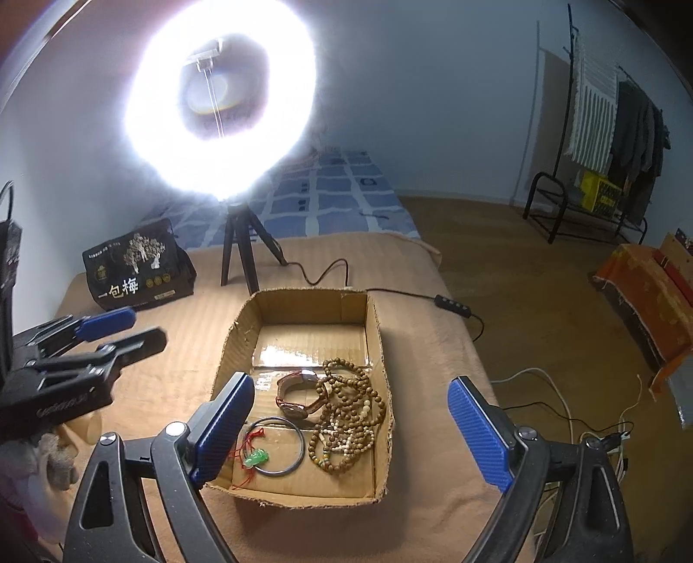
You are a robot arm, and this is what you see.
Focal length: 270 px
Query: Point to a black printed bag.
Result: (x=139, y=269)
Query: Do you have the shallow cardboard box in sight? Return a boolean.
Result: true
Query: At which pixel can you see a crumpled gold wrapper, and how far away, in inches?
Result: crumpled gold wrapper not found
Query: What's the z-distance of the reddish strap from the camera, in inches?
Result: 11.5
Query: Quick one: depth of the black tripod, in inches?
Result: 14.8
